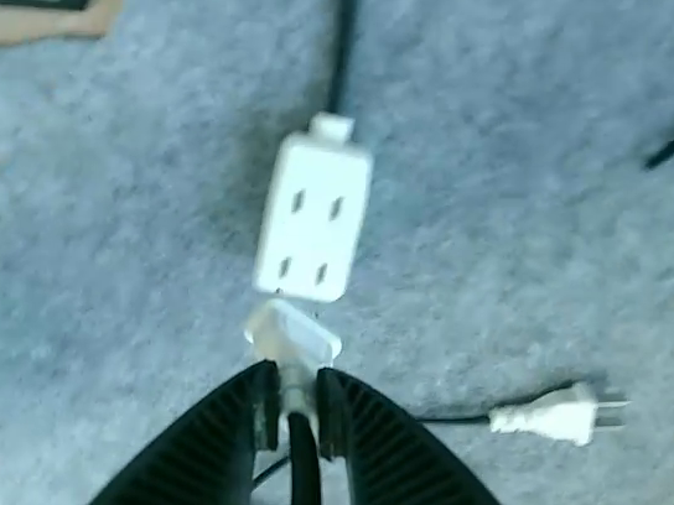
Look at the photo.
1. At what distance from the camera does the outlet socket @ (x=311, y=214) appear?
~6.8 in.
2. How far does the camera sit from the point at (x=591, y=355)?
~8.5 in.
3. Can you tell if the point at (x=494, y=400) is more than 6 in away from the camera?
Yep.
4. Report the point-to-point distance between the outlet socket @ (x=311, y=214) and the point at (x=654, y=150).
~4.6 in.
